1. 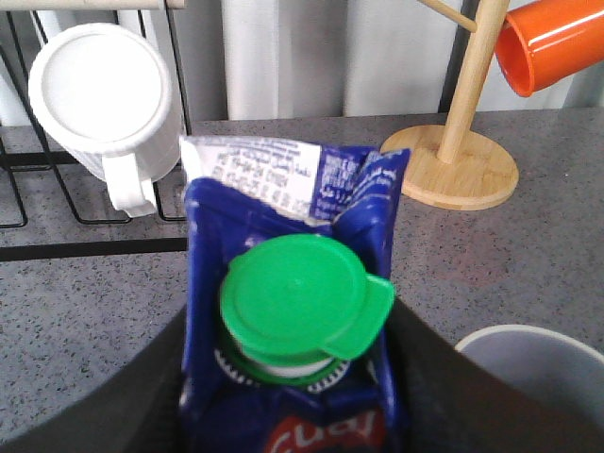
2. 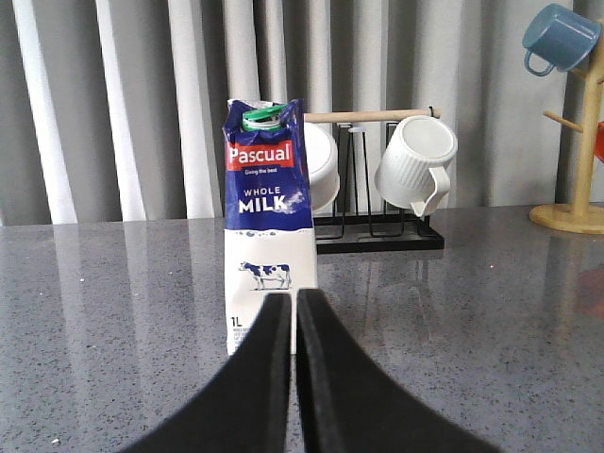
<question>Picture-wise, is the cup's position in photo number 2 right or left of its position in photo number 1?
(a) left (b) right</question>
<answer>b</answer>
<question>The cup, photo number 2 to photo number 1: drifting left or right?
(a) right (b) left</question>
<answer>b</answer>
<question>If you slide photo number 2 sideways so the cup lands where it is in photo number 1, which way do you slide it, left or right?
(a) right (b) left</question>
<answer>b</answer>
